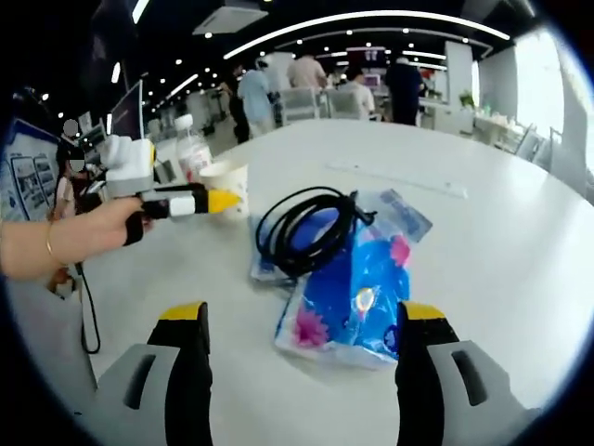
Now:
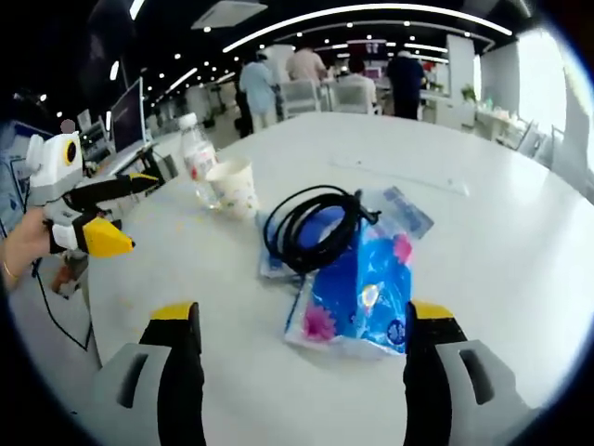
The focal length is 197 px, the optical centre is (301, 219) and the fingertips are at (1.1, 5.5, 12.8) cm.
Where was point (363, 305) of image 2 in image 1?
[357, 310]
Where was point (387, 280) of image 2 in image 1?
[383, 283]
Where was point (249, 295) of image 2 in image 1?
[240, 298]
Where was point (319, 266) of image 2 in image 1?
[312, 269]
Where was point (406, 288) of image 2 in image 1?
[405, 292]
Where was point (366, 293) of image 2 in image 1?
[360, 297]
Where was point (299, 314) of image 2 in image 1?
[289, 319]
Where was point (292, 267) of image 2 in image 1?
[284, 270]
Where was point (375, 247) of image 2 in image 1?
[371, 249]
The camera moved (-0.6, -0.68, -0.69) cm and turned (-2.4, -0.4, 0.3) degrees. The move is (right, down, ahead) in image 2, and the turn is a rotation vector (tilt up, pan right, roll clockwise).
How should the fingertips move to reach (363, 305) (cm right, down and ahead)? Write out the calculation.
Same point in image 1: (357, 310)
Lens distortion: small
Without the rotation = (357, 310) rotated by (2.4, 0.4, -0.3) degrees = (358, 300)
Disparity in x = 358 - 363 = -5 px, too small to triangulate
Depth ≈ 12.6 cm
Right of the camera ≈ 4.5 cm
Down from the camera ≈ 6.2 cm
From the fingertips = (right, down, depth) - fingertips = (4.5, 6.2, 12.6) - (1.1, 5.5, 12.8) = (3.4, 0.7, -0.2) cm
Between the fingers? maybe
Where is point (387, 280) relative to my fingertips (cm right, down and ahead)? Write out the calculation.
Same point in image 1: (383, 283)
Lens distortion: small
Without the rotation = (383, 283) rotated by (2.4, 0.4, -0.3) degrees = (384, 274)
Disparity in y = 274 - 280 = -6 px, too small to triangulate
Depth ≈ 16.0 cm
Right of the camera ≈ 7.8 cm
Down from the camera ≈ 5.5 cm
From the fingertips = (right, down, depth) - fingertips = (7.8, 5.5, 16.0) - (1.1, 5.5, 12.8) = (6.7, 0.0, 3.2) cm
Between the fingers? no
